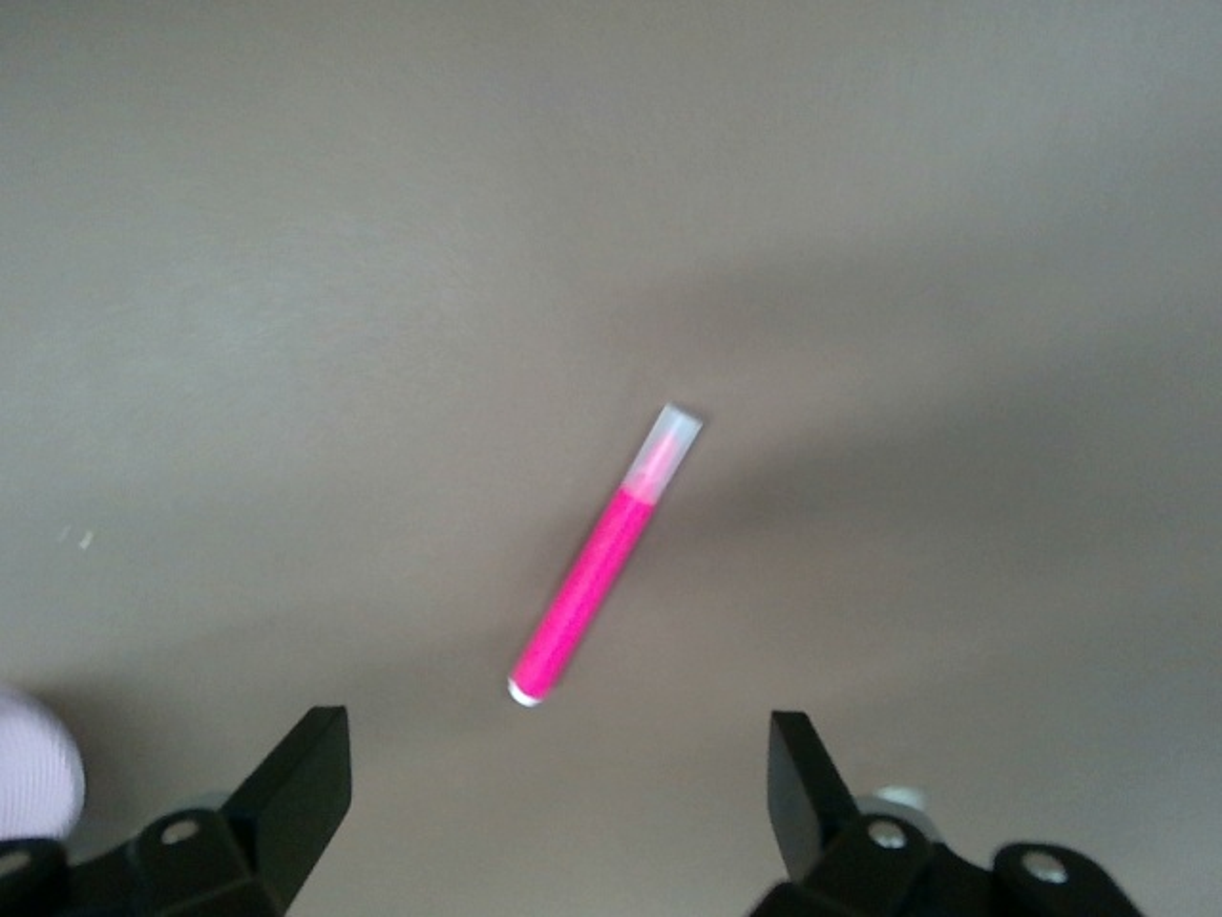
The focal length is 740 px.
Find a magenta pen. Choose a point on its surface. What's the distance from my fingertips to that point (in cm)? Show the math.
Where the fingertips would meet: pixel (567, 730), depth ~ 16.4 cm
Magenta pen: pixel (621, 524), depth ~ 28.7 cm
Ahead = object depth - fingertip depth = 28.7 - 16.4 = 12.3 cm
Right of the fingertips ~ 1.3 cm
Down from the fingertips ~ -3.5 cm
Total distance = sqrt(ahead**2 + right**2 + down**2) = sqrt(12.3**2 + 1.3**2 + (-3.5)**2) = 12.9 cm
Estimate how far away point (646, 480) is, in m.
0.28
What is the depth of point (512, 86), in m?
0.26
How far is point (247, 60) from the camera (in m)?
0.25
